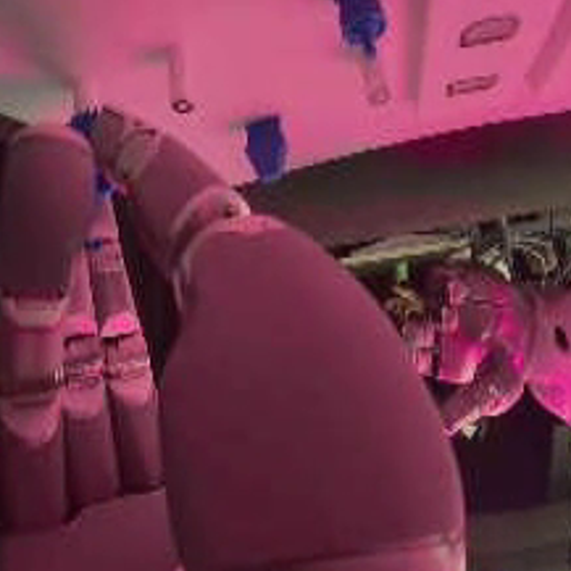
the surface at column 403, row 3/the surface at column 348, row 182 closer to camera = The surface at column 403, row 3
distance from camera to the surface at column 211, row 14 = 0.101 metres
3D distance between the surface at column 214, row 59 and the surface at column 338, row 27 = 0.047 metres
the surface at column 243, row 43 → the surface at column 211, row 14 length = 0.019 metres
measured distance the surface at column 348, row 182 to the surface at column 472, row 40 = 0.188 metres
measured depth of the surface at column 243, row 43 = 0.118 metres
